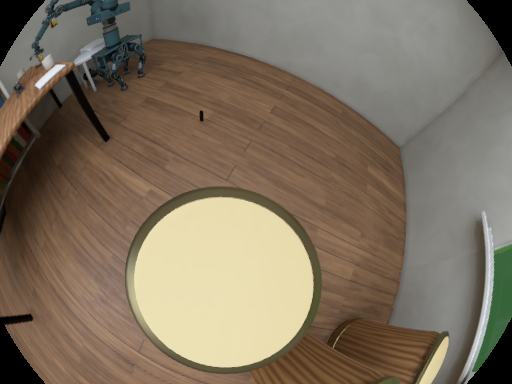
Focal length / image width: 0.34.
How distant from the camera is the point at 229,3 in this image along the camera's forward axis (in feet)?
3.775

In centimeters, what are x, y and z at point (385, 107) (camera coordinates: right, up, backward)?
(165.7, 108.1, -156.8)

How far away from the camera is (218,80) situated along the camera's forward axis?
1469mm

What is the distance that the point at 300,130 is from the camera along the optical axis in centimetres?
141.1

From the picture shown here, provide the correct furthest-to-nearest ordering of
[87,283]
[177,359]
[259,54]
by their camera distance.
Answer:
[259,54] → [87,283] → [177,359]

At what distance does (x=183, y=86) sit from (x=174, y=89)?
95 millimetres

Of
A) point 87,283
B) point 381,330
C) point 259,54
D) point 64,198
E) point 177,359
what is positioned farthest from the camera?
point 259,54

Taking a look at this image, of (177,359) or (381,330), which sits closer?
(177,359)

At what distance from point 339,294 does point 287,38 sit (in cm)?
256.6

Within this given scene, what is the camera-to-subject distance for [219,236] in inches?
11.81

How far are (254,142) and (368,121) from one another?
1760 mm

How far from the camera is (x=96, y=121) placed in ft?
2.535

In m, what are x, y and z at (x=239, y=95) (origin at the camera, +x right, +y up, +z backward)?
(-0.154, 0.903, -1.428)

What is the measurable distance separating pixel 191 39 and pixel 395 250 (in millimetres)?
3717

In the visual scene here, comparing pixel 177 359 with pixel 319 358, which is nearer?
pixel 177 359

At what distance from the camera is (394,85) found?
126.8 centimetres

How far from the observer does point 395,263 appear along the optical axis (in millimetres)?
1138

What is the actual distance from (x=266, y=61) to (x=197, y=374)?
311.8cm

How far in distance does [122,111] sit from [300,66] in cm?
204.2

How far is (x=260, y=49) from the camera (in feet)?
5.478

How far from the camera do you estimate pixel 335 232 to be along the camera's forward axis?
1.116m

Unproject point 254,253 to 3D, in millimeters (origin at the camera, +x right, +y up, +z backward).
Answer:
(-3, -113, -301)
